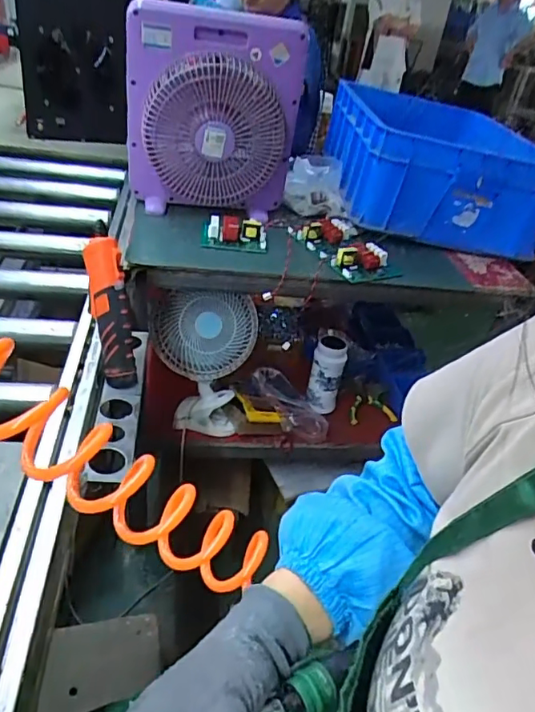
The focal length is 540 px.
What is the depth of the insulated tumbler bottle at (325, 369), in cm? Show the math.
Edge pixels: (336, 335), (317, 412)
Physical size ≈ 17.9 cm
Size in the image = √((336 − 317)² + (412 − 335)²) = 79 px
Distance = focal length × physical size ÷ size in the image = 540 × 17.9 ÷ 79 = 122.4 cm
